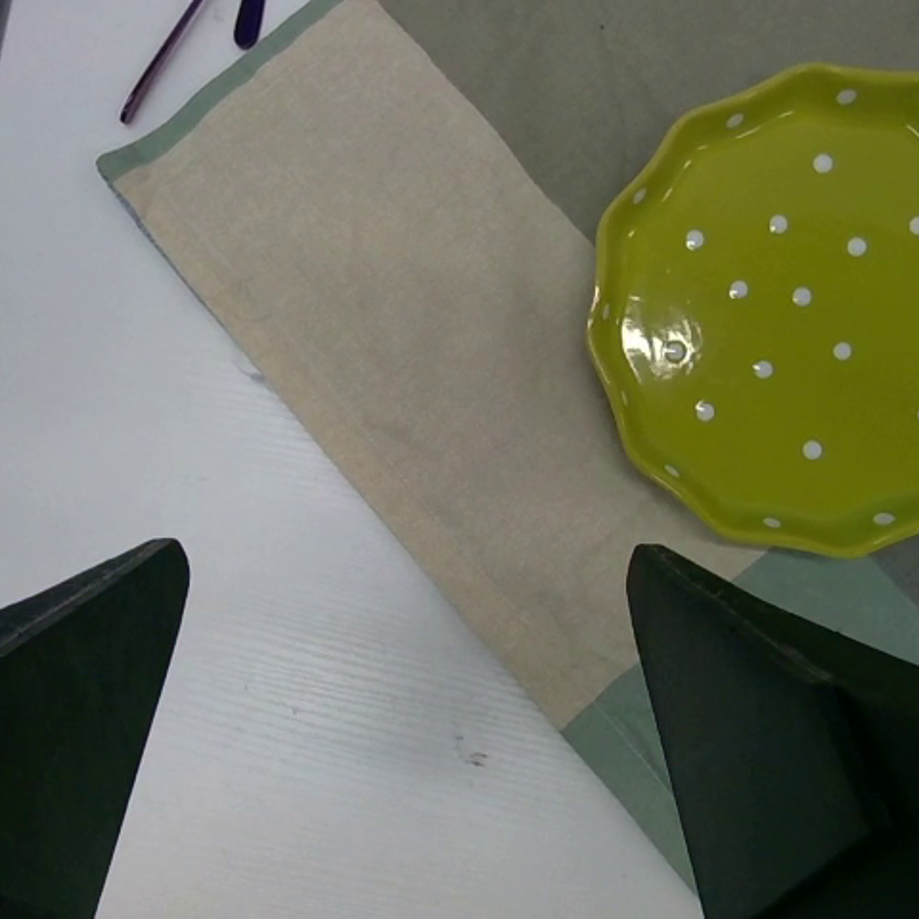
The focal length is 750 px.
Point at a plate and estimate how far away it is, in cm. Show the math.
Pixel: (822, 259)
Edges: (821, 66), (821, 552)
Span in the image = 552 - 66 = 486 px
Real span ≈ 20.3 cm
Distance = focal length * real span / span in the image = 750 * 20.3 / 486 = 31.3 cm
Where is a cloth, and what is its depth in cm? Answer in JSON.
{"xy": [380, 196], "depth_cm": 34.0}
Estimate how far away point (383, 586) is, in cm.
33.7
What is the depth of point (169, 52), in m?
0.348
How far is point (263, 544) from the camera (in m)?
0.340
